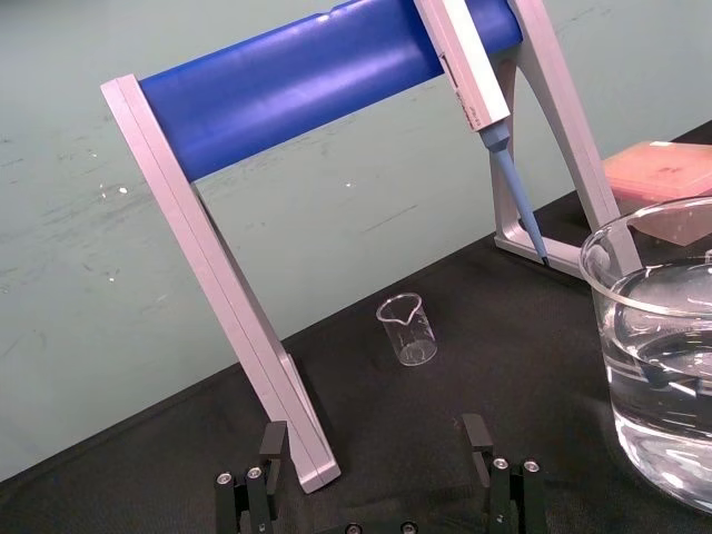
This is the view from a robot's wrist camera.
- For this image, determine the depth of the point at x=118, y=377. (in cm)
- About 73.0 cm.
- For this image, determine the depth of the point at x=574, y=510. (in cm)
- About 23.1 cm.
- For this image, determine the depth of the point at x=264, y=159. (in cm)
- About 65.3 cm.
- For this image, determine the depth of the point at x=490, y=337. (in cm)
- About 35.3 cm.
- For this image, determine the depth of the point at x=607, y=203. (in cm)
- About 32.9 cm.
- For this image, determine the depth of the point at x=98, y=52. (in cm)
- About 54.1 cm.
